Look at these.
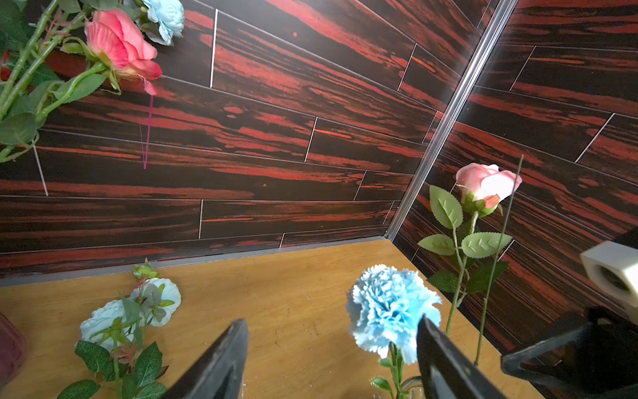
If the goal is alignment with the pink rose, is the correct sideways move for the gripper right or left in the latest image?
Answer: Left
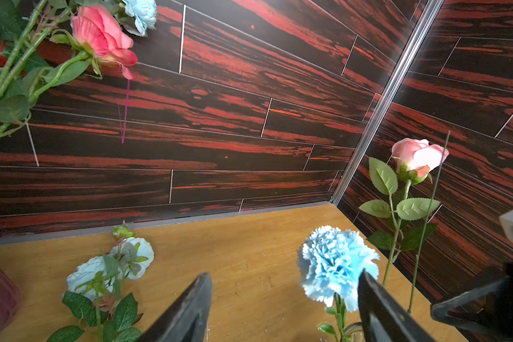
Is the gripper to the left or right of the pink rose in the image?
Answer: Right
